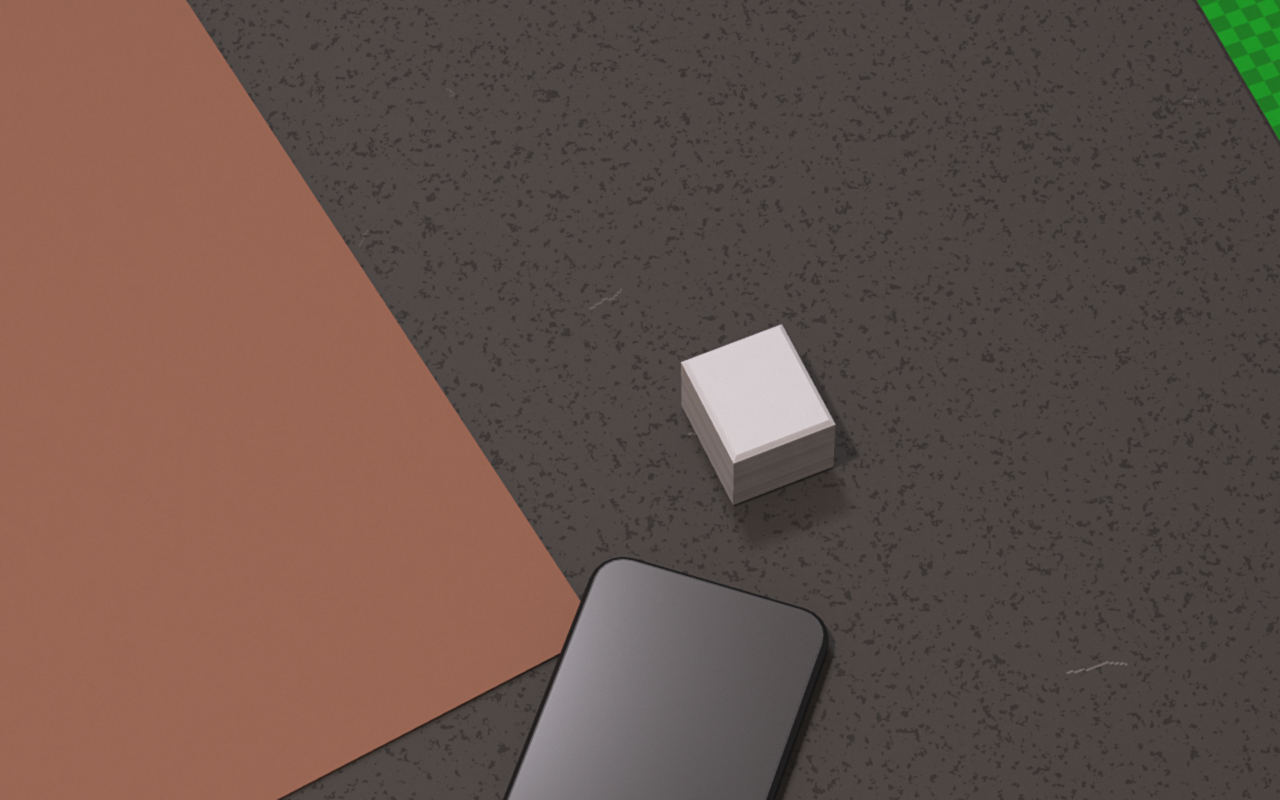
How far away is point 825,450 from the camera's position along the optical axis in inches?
50.17

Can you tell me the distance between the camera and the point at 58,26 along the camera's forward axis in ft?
4.484

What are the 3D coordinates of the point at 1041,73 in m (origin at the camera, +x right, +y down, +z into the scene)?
(0.121, -0.099, 1.356)

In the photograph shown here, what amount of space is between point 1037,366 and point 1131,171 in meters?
0.075

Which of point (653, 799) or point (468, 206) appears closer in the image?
point (653, 799)

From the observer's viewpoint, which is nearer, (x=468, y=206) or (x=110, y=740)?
(x=110, y=740)

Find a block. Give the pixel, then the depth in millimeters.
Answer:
(757,414), 1265 millimeters

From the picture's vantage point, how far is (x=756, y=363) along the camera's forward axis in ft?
4.177

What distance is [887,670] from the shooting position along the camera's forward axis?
125.2 cm

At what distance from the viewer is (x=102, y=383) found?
4.268 feet

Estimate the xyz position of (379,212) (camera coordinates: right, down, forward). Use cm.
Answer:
(-7.7, -5.6, 133.2)

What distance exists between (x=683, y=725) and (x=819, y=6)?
25.3cm

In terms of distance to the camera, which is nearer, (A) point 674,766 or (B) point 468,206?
(A) point 674,766

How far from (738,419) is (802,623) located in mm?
61

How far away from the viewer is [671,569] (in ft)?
4.139

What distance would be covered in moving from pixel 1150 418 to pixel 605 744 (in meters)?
0.190

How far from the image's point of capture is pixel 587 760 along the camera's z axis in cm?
122.9

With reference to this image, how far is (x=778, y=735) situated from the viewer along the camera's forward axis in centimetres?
123.3
